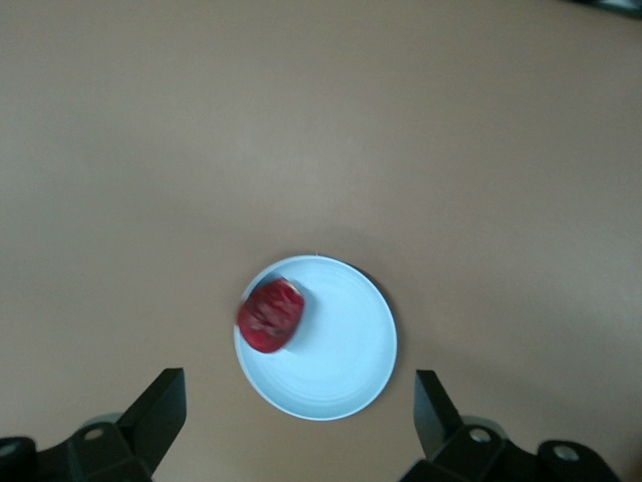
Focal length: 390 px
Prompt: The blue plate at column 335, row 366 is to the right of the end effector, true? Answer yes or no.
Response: yes

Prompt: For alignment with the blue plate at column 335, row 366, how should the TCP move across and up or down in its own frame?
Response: right: 0.024 m / down: 0.114 m

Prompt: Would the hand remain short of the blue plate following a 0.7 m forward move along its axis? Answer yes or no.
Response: no

